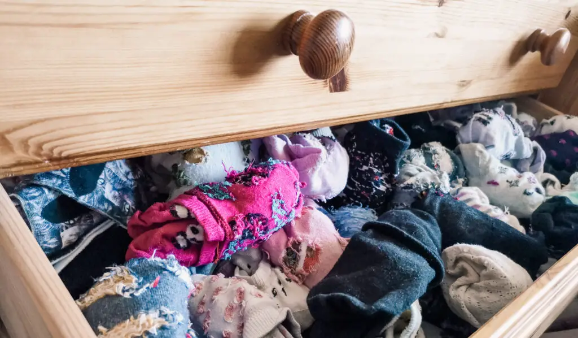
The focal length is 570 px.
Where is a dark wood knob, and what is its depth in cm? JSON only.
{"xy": [320, 41], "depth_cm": 30.0}
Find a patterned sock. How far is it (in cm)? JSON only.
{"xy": [371, 164], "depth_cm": 48.5}
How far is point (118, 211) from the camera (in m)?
0.379
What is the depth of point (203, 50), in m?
0.313
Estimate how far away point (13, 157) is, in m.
0.282
